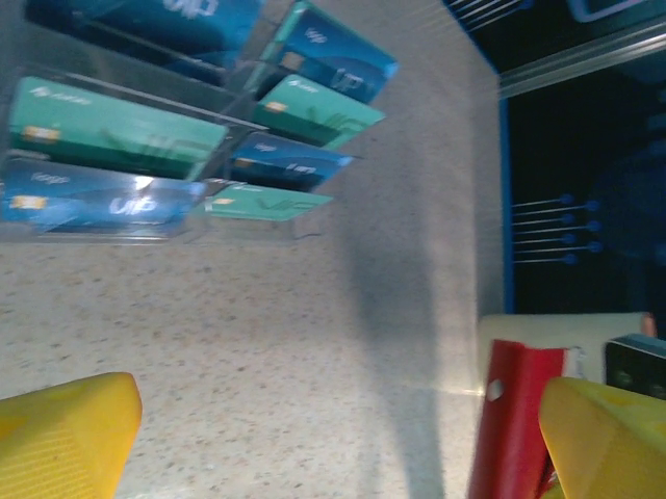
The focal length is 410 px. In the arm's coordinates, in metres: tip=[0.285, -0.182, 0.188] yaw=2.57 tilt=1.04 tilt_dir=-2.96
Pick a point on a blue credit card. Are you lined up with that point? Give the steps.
Blue credit card: pixel (266, 160)
Where the gripper would land if lowered straight down: (69, 350)
Offset right in the image ≈ 0.077 m
Offset up in the image ≈ 0.110 m
Image right, in the arm's axes = (cos(yaw), sin(yaw)) = (cos(2.57), sin(2.57)) = (-0.841, 0.541)
Image up, in the arm's axes = (-sin(yaw), cos(yaw)) = (-0.541, -0.841)
Move = offset right × image right + offset up × image up = 0.077 × (-0.841, 0.541) + 0.110 × (-0.541, -0.841) = (-0.124, -0.051) m
New position = tip + move = (0.285, -0.182) + (-0.124, -0.051) = (0.161, -0.233) m
Length of the move = √((-0.124)² + (-0.051)²) = 0.134 m
Lined up (within 0.02 m)? 0.134 ≥ 0.02, so no
